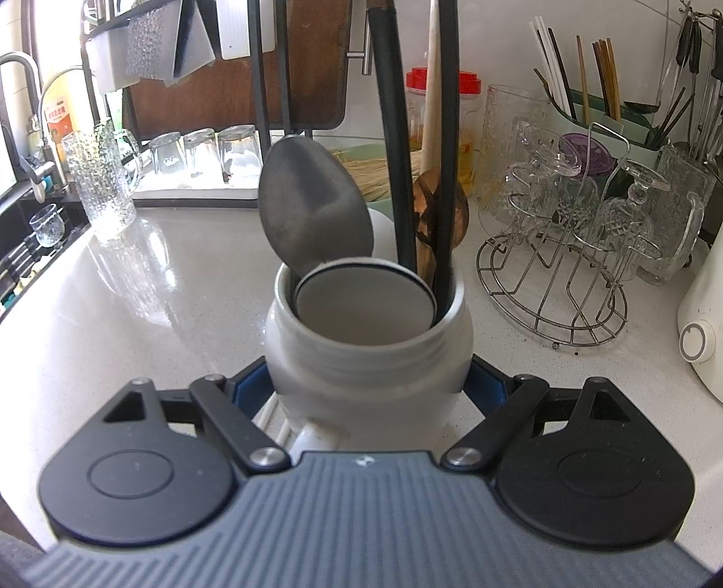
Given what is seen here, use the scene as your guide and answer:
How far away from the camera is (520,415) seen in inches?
2.64

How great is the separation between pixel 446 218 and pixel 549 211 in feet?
0.740

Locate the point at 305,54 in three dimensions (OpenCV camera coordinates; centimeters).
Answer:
(-7.8, -28.2, 34.6)

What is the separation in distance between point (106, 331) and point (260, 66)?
0.300 meters

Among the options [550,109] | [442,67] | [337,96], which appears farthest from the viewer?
[337,96]

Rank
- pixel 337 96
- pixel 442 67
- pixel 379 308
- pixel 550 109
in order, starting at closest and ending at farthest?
pixel 442 67, pixel 379 308, pixel 550 109, pixel 337 96

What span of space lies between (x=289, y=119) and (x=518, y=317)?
34.5 centimetres

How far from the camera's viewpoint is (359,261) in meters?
0.092

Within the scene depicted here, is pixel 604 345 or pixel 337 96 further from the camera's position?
pixel 337 96

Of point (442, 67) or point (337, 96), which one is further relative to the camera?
point (337, 96)

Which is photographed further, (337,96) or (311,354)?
(337,96)

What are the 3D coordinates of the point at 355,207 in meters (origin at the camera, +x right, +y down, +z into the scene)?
(-0.003, -0.019, 0.090)

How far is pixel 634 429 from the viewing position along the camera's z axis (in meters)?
0.050

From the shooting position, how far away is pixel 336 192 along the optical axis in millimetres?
87

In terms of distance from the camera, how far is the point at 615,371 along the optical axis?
215 millimetres

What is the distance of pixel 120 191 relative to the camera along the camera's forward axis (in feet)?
1.173

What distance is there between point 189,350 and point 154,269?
13.4 centimetres

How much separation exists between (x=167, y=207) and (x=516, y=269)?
1.494 feet

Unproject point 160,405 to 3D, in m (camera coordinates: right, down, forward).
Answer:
(-0.051, 0.031, 0.066)

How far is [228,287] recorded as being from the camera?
28.9 centimetres

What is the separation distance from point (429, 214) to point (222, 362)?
7.89 inches

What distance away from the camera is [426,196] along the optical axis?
0.319 ft

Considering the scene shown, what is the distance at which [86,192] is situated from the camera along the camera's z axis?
1.045 feet
